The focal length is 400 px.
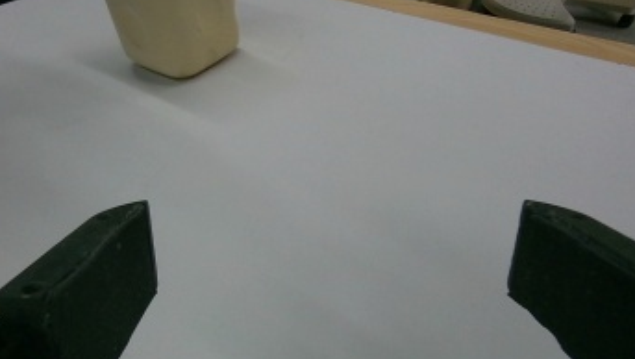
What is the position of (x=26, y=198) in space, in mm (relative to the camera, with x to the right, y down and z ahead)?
(-175, 12, 232)

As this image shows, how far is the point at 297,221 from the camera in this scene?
22.0cm

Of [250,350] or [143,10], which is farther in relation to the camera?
[143,10]

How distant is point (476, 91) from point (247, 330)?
0.805 ft

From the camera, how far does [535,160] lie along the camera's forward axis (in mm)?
255

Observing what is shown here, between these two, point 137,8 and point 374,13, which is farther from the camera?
point 374,13

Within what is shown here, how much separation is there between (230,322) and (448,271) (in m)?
0.106

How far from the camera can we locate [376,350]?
167 mm

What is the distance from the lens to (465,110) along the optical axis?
0.970 ft

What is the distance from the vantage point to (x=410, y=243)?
0.208 m

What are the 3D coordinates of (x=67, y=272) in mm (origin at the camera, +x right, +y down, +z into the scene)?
(-41, 15, 63)

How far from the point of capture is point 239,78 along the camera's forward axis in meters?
0.331

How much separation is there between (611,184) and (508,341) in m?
0.130

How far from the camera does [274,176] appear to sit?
24.5 cm

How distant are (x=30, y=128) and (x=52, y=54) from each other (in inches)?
4.90

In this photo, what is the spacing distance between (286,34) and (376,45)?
3.49 inches

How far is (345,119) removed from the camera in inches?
11.35

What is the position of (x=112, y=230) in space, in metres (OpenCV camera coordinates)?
(-0.040, 0.010, 0.076)

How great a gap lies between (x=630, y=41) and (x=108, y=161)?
207.0cm

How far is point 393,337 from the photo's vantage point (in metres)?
0.172

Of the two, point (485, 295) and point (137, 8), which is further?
point (137, 8)

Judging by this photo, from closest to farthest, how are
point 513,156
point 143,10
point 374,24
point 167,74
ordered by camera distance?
point 513,156
point 143,10
point 167,74
point 374,24

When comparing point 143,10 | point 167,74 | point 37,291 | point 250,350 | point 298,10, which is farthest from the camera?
point 298,10
